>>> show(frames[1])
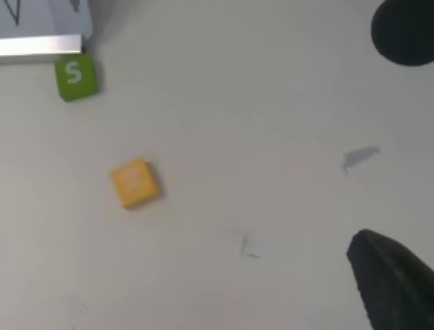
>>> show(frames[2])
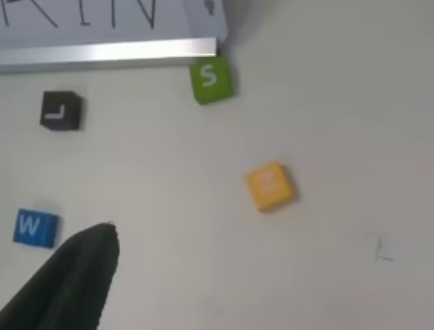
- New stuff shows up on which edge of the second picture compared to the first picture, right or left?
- left
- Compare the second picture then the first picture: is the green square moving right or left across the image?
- left
